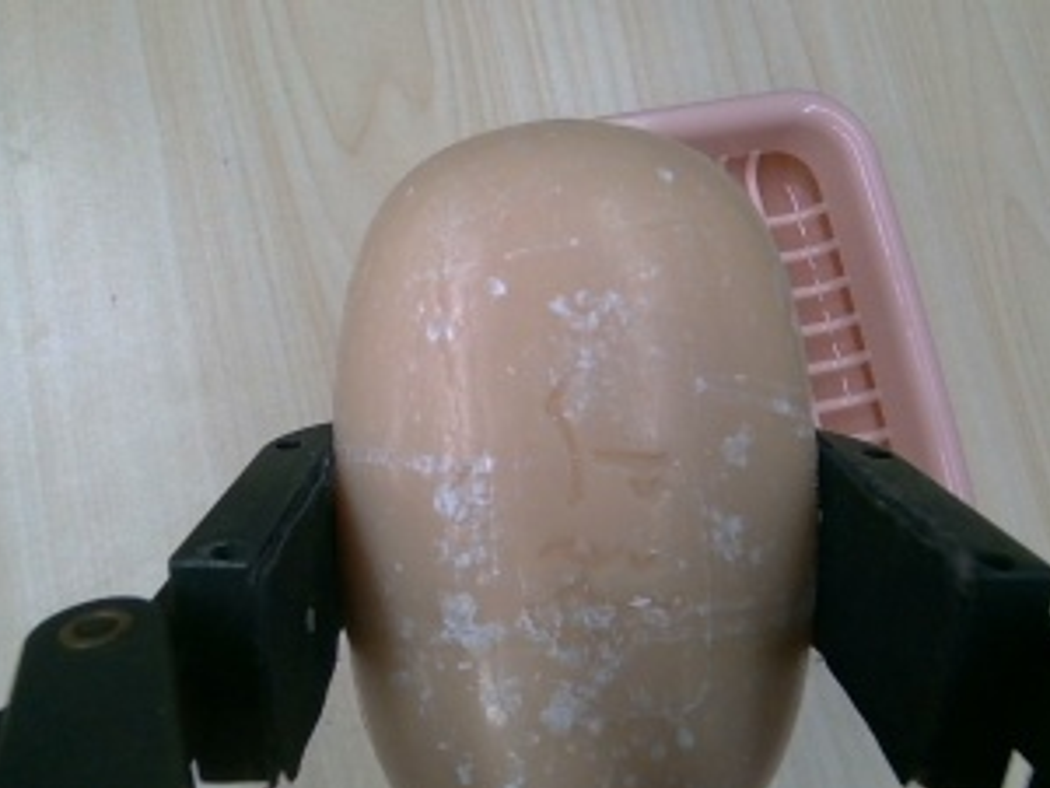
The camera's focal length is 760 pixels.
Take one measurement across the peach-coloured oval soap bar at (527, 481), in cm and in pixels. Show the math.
Real size ≈ 4.8 cm
Edge pixels: (341, 481), (813, 481)
Apparent size = 813 − 341 = 472 px
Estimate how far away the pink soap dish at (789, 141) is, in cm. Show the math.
Real size ≈ 9.8 cm
Edge pixels: (723, 102), (960, 453)
Apparent size = √((960 − 723)² + (453 − 102)²) = 424 px
Distance from the camera = focal length × real size / apparent size = 760 × 9.8 / 424 = 17.6 cm
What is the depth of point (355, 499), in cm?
7.7
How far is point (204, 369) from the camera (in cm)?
19.0
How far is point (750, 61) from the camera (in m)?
0.216
